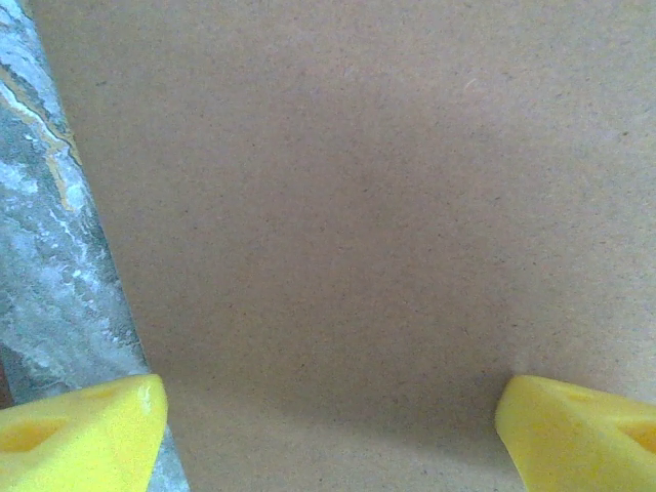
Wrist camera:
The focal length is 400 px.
Question: Depth of pixel (87, 439) from the viewer?
a: 4.3 centimetres
b: 2.8 centimetres
c: 6.6 centimetres
d: 1.9 centimetres
Answer: c

Question: Not the pixel distance, the real one: how far is pixel (296, 275) from pixel (244, 28)?
a: 7.9 centimetres
b: 3.7 centimetres
c: 5.4 centimetres
Answer: c

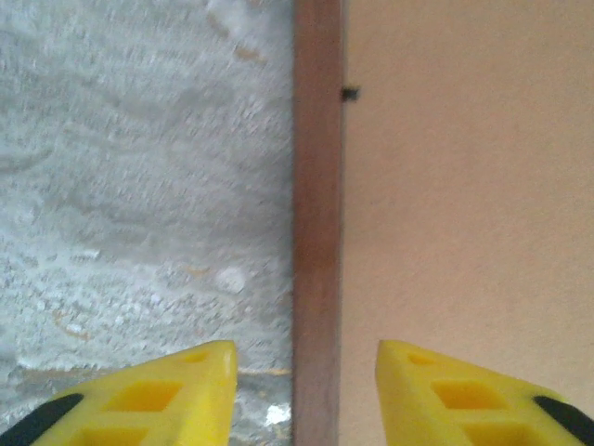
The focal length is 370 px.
Question: Depth of pixel (318, 321) from the viewer?
a: 23.6 centimetres
b: 63.9 centimetres
c: 38.8 centimetres
d: 14.3 centimetres
Answer: d

Question: Not the pixel distance, the real one: how far is pixel (530, 100) from pixel (373, 197)?
a: 20.1 centimetres
b: 7.2 centimetres
c: 12.0 centimetres
Answer: b

